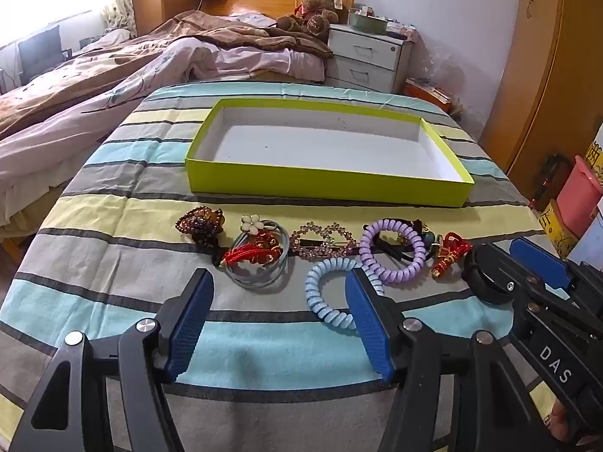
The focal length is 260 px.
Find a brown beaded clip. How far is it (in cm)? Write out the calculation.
Location: (330, 249)
Opposite edges: (290, 240), (354, 240)
Apparent span = 354 − 290 = 64 px
Real span ≈ 4.8 cm
Depth = focal length × real span / apparent span = 260 × 4.8 / 64 = 19.5 cm
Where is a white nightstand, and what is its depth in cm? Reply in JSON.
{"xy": [366, 62], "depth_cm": 114.0}
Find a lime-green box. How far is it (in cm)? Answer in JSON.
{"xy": [271, 147], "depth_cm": 28.3}
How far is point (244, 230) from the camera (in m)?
0.182
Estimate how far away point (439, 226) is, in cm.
21.3
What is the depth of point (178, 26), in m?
1.582
